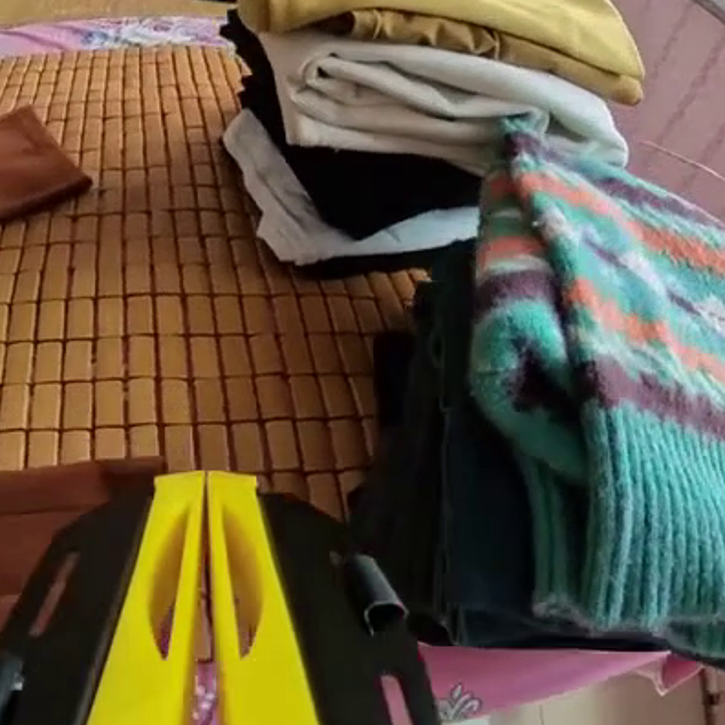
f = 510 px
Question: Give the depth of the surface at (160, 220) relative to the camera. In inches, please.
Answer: Approximately 19.8 inches

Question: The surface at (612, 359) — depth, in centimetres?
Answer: Approximately 25.2 centimetres

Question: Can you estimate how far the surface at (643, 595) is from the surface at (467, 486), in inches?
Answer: Approximately 4.2 inches

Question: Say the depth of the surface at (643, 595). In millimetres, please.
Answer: Approximately 217 millimetres

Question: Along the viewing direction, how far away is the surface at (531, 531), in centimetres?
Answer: Approximately 26.4 centimetres

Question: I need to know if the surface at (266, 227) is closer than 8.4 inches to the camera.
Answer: No

